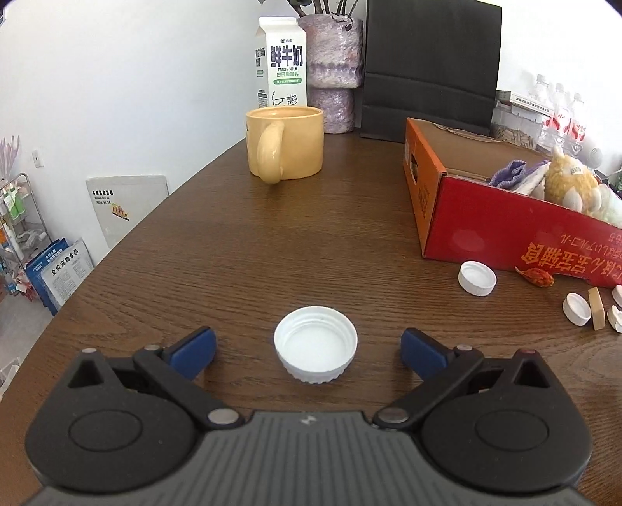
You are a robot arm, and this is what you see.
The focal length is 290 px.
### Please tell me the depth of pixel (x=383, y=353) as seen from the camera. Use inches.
It's roughly 6 inches from the lens.

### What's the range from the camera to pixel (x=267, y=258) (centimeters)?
The camera is 22 centimeters from pixel (x=267, y=258).

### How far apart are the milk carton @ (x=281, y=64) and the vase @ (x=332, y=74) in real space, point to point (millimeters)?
They're about 95 millimeters apart.

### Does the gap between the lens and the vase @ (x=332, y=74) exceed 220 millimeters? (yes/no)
Yes.

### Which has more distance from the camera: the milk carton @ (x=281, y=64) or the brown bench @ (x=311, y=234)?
The milk carton, by depth.

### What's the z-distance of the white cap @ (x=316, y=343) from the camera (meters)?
Approximately 0.14 meters.

